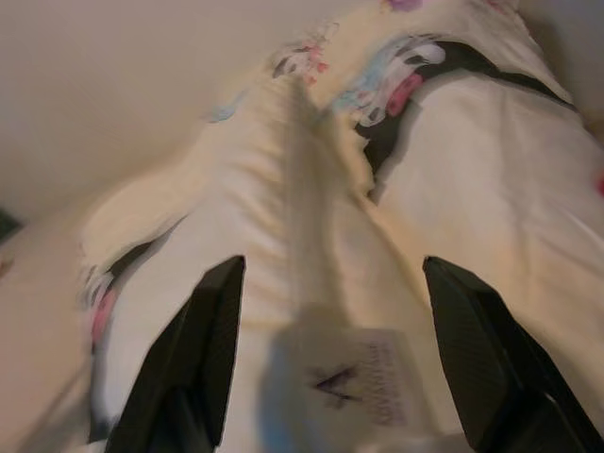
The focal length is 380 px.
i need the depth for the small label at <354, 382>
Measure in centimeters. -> 12.7 centimeters.
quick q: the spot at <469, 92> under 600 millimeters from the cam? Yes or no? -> Yes.
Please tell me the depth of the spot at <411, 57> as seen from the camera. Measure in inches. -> 15.1 inches.
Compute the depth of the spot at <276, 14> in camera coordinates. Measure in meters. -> 0.817 meters.
